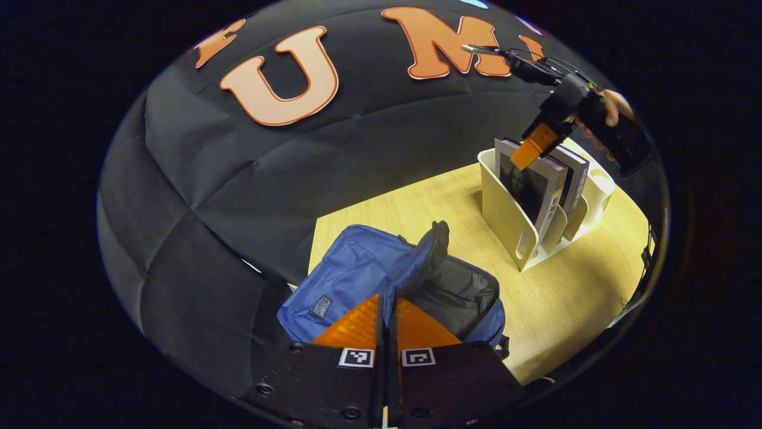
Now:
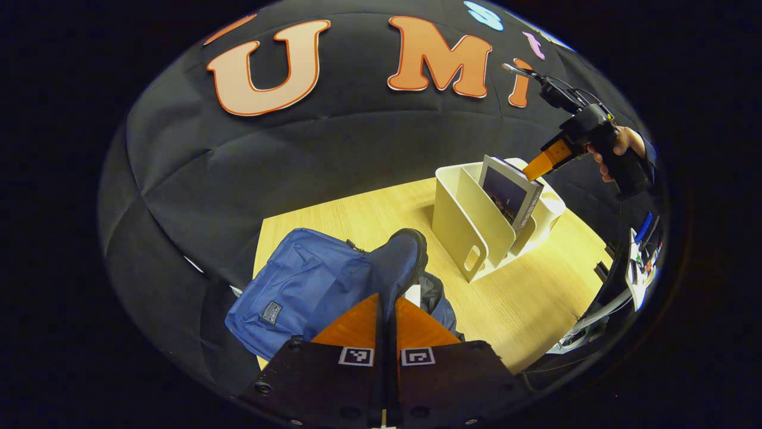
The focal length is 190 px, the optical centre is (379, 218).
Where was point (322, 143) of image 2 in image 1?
[362, 140]
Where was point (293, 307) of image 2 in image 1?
[342, 302]
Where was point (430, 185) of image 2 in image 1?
[477, 169]
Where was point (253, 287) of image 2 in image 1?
[307, 282]
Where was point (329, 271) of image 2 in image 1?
[380, 267]
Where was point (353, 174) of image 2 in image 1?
[399, 167]
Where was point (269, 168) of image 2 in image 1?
[315, 171]
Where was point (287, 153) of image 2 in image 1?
[329, 154]
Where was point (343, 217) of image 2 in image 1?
[393, 210]
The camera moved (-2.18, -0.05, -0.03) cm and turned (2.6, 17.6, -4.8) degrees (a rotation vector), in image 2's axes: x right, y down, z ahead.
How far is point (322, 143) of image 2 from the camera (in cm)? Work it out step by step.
In image 1: (362, 140)
Lens distortion: too large to triangulate
Estimated depth ≈ 47.7 cm
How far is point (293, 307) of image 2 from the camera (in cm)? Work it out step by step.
In image 1: (342, 302)
Lens distortion: too large to triangulate
Estimated depth ≈ 26.9 cm
